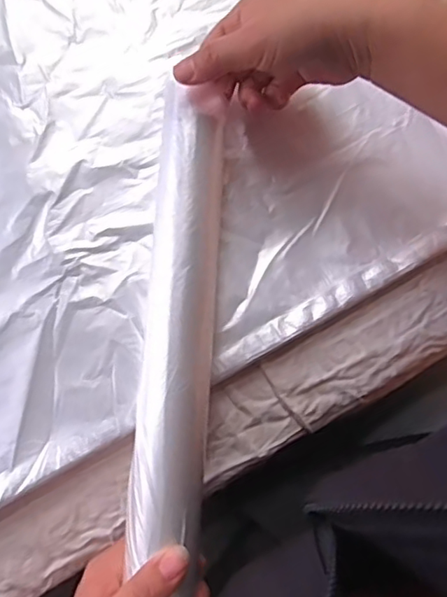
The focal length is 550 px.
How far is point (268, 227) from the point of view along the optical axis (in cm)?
36.6

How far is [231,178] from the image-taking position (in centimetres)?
36.9

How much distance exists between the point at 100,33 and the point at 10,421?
268 mm

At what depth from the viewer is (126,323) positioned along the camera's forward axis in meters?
0.347

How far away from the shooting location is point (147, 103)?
36.9 centimetres

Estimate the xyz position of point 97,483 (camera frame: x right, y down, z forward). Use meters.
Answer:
(-0.078, 0.112, 0.347)

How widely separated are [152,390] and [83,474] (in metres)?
0.076

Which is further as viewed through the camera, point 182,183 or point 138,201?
point 138,201

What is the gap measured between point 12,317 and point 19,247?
0.148ft

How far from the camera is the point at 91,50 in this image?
373 millimetres

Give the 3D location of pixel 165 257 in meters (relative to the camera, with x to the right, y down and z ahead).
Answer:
(-0.035, -0.026, 0.326)

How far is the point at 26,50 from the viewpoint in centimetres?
36.6

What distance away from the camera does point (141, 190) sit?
0.362m

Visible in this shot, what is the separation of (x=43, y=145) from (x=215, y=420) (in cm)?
21.3

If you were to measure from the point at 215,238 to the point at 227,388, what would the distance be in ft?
0.317

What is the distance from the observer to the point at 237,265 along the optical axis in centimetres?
35.6

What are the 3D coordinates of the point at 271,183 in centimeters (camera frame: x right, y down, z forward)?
(3.2, -8.0, 37.2)

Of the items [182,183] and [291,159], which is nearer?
[182,183]

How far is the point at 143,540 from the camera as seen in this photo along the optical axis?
0.301 metres

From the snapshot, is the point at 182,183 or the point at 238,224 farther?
the point at 238,224

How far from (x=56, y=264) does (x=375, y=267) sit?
20.5 cm
